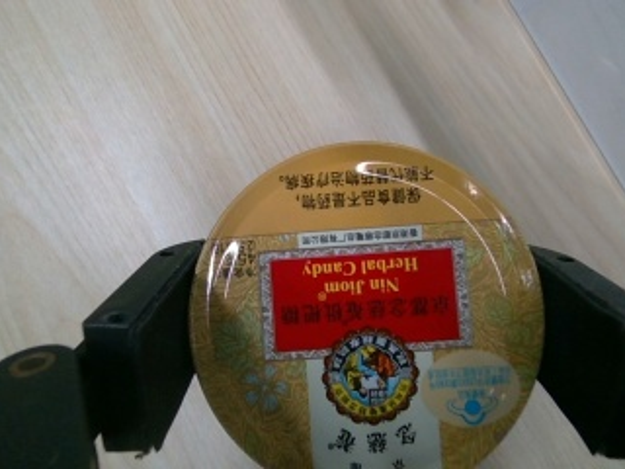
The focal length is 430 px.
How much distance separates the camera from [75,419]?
0.167 ft

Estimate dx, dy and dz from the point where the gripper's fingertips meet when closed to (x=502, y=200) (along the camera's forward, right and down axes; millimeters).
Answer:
(17, 49, -19)

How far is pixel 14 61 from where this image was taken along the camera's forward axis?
0.133 metres

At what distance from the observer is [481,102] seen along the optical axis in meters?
0.131

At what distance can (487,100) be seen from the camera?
0.428 feet

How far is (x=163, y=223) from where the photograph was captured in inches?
5.09

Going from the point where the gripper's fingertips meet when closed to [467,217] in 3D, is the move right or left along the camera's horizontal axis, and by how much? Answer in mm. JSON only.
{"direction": "right", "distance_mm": 18}

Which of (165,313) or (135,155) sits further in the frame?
(135,155)

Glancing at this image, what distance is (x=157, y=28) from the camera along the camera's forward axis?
0.435 feet

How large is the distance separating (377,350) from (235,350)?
0.97 inches

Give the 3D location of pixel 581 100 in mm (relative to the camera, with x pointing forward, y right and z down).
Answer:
(130, 83, -42)

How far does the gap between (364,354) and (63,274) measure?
10.2 centimetres

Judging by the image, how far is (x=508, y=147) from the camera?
0.130m

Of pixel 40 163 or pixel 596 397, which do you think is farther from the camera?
pixel 40 163

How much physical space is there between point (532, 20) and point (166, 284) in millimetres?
134

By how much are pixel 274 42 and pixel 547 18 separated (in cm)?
8.6

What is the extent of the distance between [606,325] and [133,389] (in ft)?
0.245

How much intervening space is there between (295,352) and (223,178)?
7.2 centimetres

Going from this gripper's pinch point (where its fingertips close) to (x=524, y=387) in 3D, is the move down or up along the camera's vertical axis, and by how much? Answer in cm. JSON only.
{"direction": "down", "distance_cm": 1.8}

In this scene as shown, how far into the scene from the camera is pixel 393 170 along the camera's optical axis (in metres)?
0.074

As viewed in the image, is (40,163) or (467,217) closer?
(467,217)

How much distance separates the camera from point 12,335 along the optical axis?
0.420 ft

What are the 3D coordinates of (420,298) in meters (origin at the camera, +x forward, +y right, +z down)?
(0.073, 0.019, 0.011)

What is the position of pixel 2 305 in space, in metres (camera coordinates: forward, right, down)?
(0.129, -0.094, 0.022)

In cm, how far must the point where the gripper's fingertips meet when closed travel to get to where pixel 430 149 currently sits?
4.7
